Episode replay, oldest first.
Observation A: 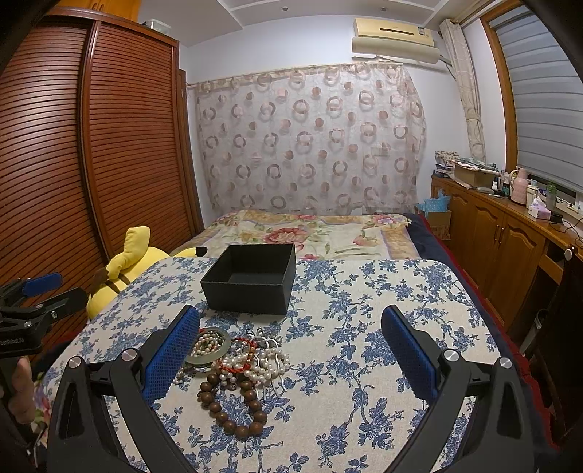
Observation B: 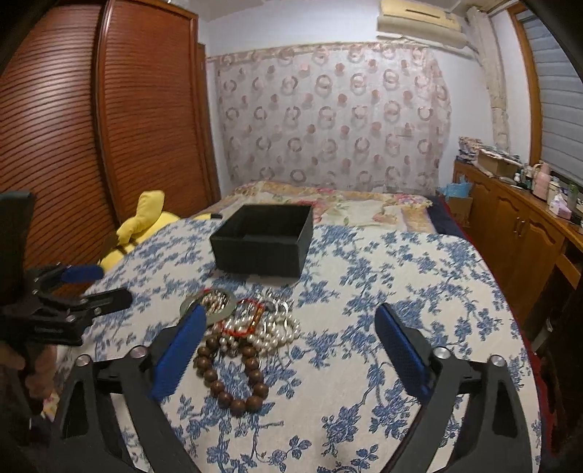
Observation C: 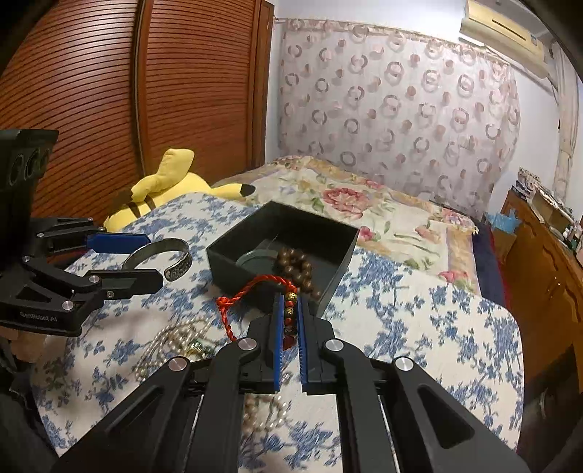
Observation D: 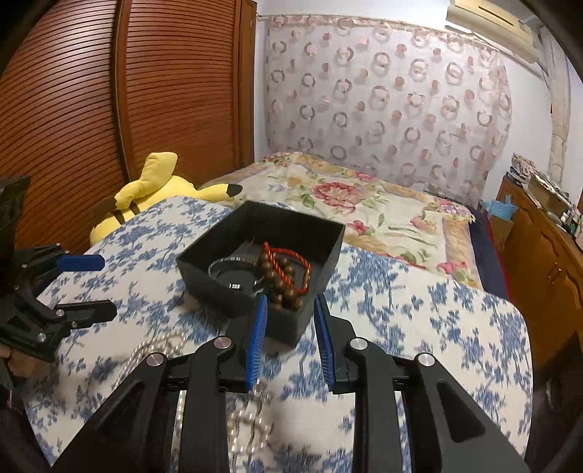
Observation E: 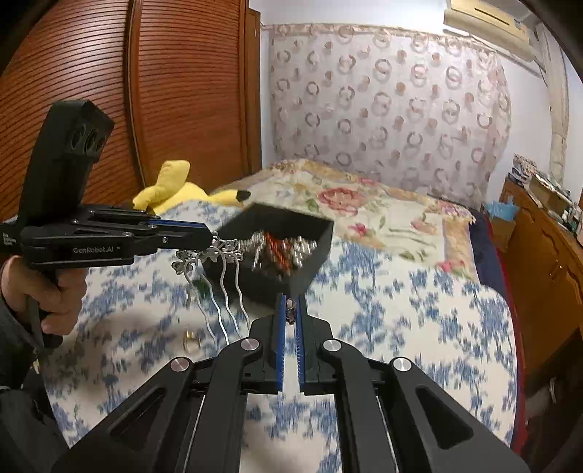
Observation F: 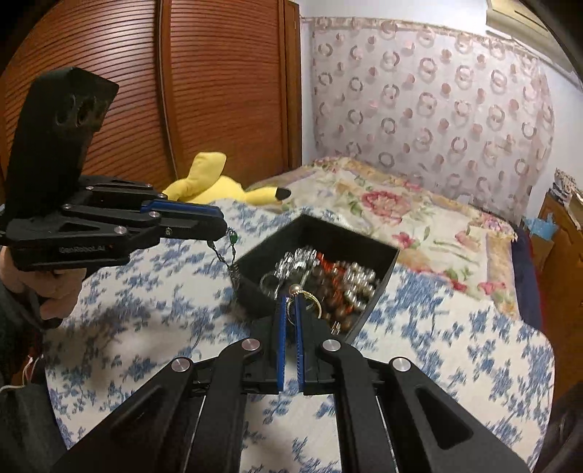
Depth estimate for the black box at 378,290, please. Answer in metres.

About 0.18 meters.

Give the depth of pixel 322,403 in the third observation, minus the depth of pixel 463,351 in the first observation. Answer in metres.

-0.04 meters.

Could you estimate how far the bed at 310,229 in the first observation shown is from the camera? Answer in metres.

About 1.36 meters.

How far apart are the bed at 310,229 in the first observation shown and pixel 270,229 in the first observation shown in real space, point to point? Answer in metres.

About 0.26 meters.

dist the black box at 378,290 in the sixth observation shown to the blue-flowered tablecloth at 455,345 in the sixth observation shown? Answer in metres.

About 0.12 meters.

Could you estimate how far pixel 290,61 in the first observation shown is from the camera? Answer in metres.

About 1.65 meters.

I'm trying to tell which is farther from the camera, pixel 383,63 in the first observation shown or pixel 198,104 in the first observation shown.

Pixel 198,104 in the first observation shown.

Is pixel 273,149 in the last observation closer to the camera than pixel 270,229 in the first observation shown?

Yes.

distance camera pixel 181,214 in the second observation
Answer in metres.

About 1.18 meters.

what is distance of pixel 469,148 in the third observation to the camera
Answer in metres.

About 1.31 meters.

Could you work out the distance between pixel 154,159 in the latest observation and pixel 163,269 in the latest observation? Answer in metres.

About 0.67 meters.

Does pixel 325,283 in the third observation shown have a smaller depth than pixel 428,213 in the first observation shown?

Yes.

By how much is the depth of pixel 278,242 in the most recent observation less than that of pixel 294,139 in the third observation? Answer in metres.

1.85 meters.

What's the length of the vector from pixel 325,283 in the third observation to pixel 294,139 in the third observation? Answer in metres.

About 2.16 meters.

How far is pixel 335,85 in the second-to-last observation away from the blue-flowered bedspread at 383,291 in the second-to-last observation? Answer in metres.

About 2.04 meters.

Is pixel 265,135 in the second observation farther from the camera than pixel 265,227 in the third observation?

Yes.

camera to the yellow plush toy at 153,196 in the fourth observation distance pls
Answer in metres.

About 0.58 meters.

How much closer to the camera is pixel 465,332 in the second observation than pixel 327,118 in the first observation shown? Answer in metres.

1.67 meters.

